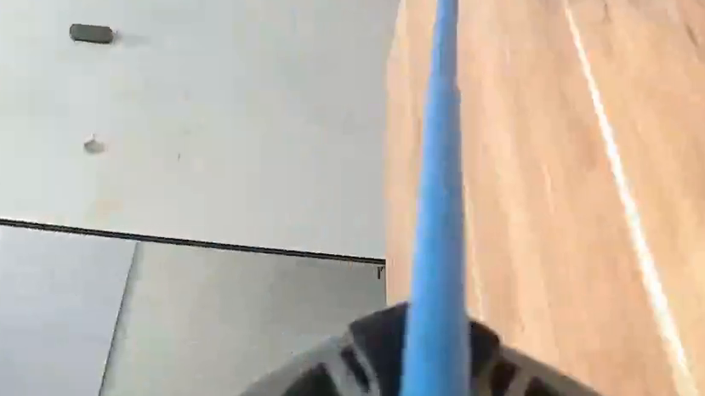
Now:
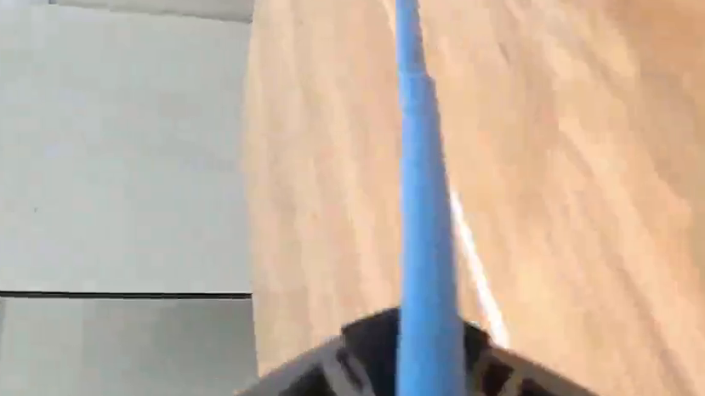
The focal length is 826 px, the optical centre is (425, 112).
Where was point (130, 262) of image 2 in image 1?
[262, 218]
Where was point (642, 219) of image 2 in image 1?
out of view
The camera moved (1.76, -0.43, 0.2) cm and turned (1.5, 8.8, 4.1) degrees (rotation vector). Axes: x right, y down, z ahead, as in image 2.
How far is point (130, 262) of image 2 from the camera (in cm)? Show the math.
Match in image 1: (262, 218)
Lens distortion: small
Corrected for the turn = (262, 218) rotated by (-1.5, -8.8, -4.1) degrees = (133, 262)
Shift in x = 133 - 130 = 3 px, too small to triangulate
Depth by eye ≈ 206.3 cm
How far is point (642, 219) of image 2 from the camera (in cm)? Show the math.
Match in image 1: out of view, so can't triangulate
Depth by eye ≈ 21.4 cm
